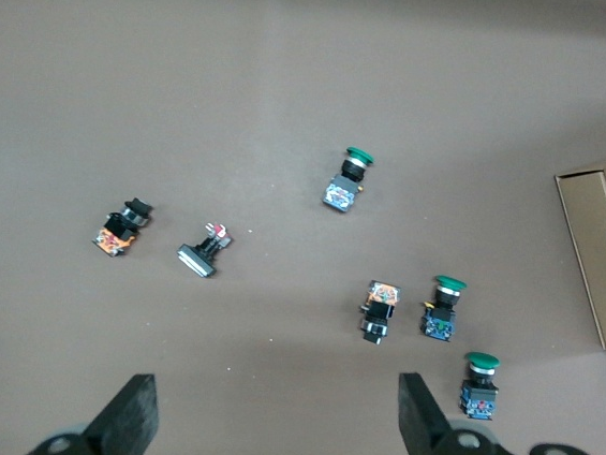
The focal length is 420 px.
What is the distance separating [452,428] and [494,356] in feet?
1.594

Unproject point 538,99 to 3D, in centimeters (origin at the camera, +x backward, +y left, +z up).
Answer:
(-54.2, -30.9, 16.8)

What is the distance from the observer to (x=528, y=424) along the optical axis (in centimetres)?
54.0

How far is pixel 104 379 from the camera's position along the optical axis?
1.766ft

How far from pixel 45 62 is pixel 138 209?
0.764ft

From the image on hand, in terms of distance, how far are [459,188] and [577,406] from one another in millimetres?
331

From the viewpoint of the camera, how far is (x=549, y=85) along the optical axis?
1.779ft

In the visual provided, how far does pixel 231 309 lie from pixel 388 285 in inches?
8.07

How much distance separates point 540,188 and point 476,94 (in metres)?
0.148

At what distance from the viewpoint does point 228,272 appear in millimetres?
539

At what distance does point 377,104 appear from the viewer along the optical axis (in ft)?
1.777

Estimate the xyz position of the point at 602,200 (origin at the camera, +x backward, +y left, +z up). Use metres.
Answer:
(-0.471, -0.344, 0.031)

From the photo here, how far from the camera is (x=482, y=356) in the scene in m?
0.524

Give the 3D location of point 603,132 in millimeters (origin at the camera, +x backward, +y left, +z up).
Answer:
(-542, -395, 125)

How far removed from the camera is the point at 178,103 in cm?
54.1

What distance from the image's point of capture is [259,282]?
539 millimetres

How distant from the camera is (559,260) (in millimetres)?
541

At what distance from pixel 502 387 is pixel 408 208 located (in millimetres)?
269
